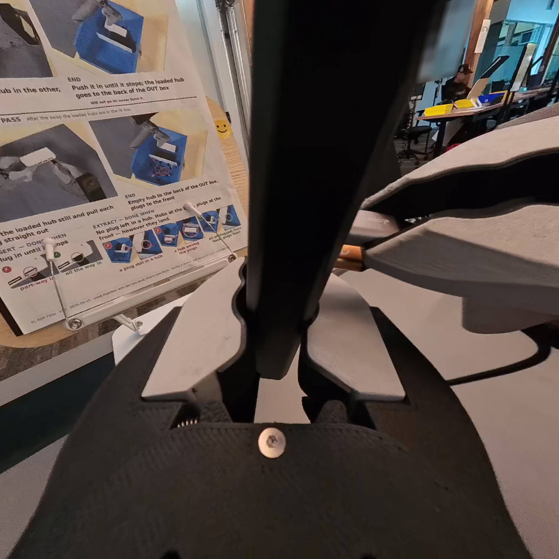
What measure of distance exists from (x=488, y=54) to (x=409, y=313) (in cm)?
713.7

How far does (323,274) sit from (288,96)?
40mm

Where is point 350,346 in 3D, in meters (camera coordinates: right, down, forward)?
(0.023, 0.022, 0.076)

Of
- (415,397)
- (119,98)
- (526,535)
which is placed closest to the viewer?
(415,397)

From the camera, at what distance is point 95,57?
0.816 feet

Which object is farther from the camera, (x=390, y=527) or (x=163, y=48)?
(x=163, y=48)

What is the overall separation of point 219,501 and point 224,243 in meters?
0.32

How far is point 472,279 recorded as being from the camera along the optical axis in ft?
0.21

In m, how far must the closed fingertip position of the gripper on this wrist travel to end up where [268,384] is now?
0.23

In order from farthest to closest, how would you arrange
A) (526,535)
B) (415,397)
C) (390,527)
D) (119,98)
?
1. (119,98)
2. (526,535)
3. (415,397)
4. (390,527)

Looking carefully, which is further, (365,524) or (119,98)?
(119,98)

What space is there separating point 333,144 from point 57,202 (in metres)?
0.33

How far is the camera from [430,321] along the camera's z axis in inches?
14.63

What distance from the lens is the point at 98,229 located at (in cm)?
26.9

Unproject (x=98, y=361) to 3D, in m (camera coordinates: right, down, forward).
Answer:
(-0.301, 0.136, 0.390)

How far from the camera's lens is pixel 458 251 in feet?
0.21

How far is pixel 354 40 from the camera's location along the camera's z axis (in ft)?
0.10

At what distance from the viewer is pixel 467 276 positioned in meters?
0.06

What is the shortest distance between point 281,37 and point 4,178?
13.32 inches

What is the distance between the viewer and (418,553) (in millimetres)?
37

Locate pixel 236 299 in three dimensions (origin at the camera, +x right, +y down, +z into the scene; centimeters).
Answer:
(-1.8, 0.8, 9.7)

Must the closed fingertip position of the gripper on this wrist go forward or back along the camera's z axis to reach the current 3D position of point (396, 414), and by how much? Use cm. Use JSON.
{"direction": "back", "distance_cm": 8.5}

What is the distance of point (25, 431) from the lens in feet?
1.00

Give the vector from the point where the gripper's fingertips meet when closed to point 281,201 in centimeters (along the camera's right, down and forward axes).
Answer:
(0.1, -0.7, -9.6)

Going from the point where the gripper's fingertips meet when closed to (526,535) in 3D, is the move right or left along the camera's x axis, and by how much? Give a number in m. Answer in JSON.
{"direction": "right", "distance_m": 0.194}

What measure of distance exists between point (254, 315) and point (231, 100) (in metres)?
4.38

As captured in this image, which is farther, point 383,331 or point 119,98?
point 119,98
